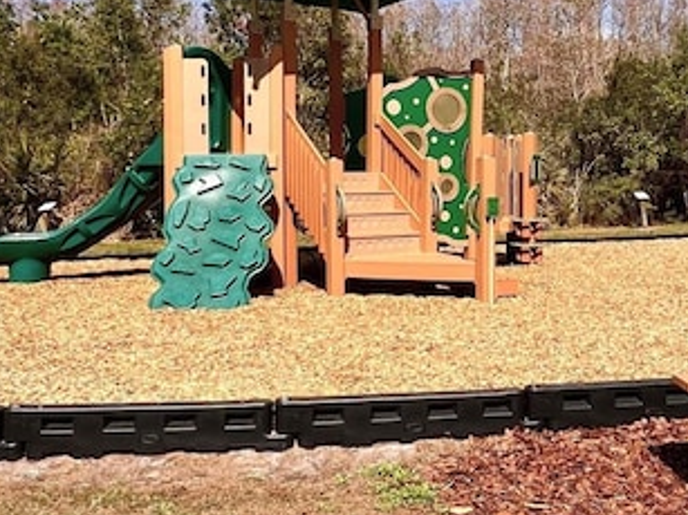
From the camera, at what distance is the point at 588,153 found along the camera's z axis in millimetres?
17731

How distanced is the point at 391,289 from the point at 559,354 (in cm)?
309

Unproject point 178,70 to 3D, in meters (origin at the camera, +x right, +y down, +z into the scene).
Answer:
(-1.56, -1.78, 8.44)

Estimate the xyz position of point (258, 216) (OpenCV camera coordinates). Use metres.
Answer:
(-0.75, -0.39, 8.05)

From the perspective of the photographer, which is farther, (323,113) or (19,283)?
(323,113)

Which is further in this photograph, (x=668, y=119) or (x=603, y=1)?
(x=603, y=1)

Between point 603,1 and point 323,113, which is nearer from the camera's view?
point 323,113

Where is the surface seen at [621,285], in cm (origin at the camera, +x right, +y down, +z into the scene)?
(286, 29, 895)

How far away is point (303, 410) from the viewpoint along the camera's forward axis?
4.31m

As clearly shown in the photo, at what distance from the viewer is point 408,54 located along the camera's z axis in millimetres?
19509

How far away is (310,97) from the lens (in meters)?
15.7

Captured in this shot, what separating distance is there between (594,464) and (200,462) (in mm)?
1749

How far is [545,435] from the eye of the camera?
426 cm

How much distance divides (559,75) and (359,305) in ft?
63.9

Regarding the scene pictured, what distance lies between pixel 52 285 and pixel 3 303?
3.67ft

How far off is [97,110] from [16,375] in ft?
34.2

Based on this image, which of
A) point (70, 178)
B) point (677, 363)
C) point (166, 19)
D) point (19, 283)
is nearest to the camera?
point (677, 363)

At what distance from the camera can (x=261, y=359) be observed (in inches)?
240

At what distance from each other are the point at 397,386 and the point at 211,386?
3.59 feet

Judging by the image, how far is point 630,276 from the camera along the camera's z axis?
31.4 ft

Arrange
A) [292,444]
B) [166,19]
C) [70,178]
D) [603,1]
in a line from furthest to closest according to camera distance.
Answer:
[603,1]
[166,19]
[70,178]
[292,444]

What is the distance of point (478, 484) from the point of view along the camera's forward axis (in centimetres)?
374

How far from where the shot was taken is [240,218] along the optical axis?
8011 mm
